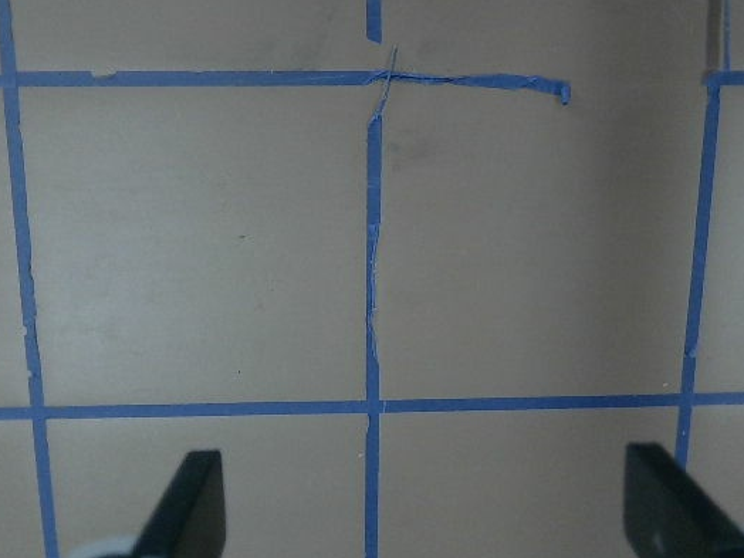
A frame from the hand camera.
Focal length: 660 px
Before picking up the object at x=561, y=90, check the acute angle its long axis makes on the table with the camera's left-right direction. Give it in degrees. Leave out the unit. 2
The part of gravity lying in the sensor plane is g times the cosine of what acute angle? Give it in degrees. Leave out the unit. 75
